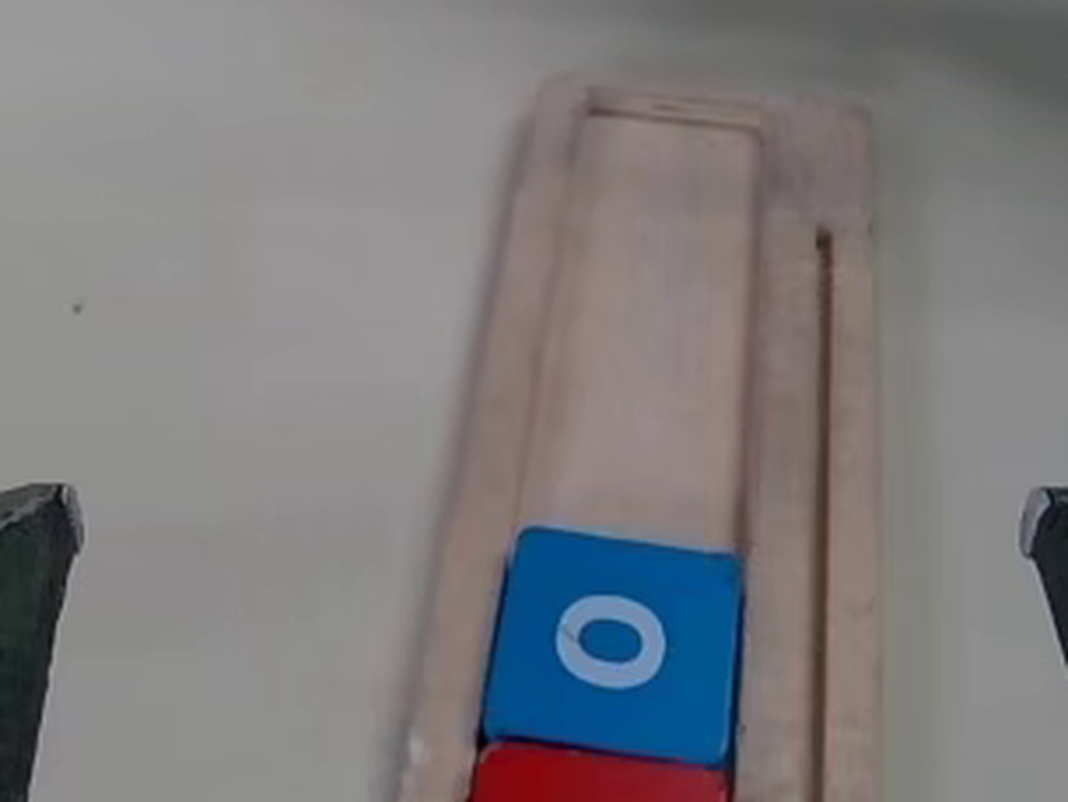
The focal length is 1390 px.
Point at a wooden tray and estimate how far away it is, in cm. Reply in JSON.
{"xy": [677, 355], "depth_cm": 20.9}
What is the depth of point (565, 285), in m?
0.218
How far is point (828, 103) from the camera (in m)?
0.241
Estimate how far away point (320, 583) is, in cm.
19.0
